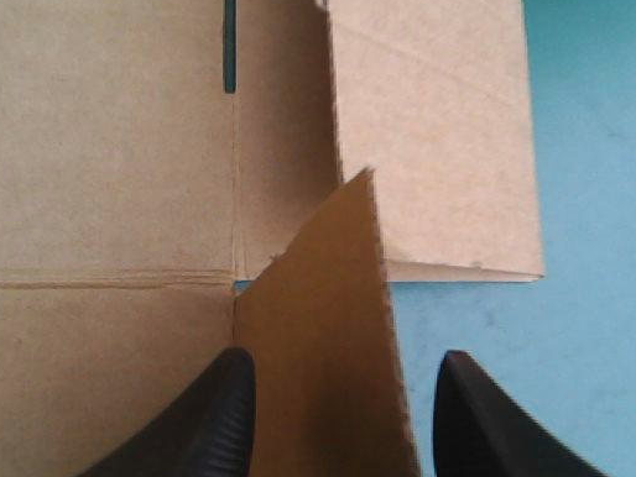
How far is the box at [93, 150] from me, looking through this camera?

0.185 meters

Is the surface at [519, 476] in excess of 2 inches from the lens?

Yes

